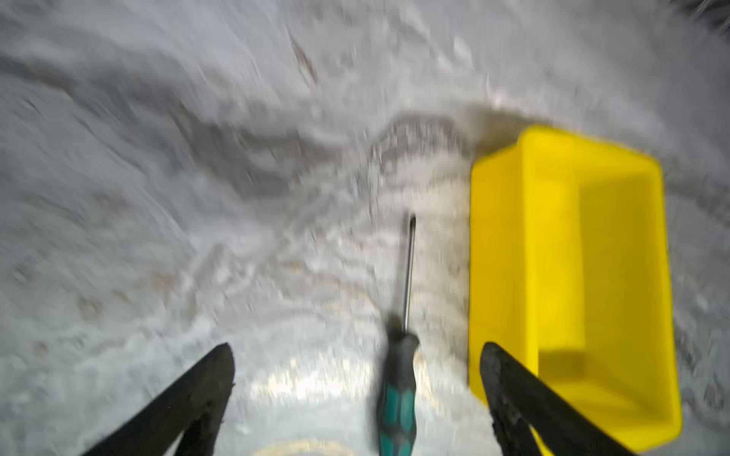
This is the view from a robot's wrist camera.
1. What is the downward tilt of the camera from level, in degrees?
73
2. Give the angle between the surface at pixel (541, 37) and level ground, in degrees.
0
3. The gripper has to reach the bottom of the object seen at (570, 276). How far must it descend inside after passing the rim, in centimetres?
6.9
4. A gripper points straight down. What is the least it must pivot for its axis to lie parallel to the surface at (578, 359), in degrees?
87
